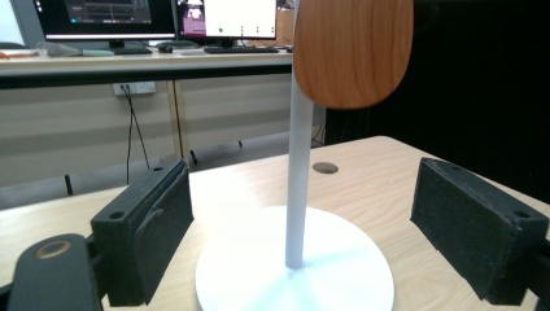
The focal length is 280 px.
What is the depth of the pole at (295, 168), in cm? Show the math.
True span ≈ 1.8 cm
Edges: (288, 168), (308, 169)
Apparent span = sqrt((308 - 288)^2 + (169 - 168)^2) = 20 px
Depth = focal length * true span / apparent span = 280 * 1.8 / 20 = 25.2 cm
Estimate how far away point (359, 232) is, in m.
0.356
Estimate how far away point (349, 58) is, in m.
0.176
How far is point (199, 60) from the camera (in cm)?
142.7
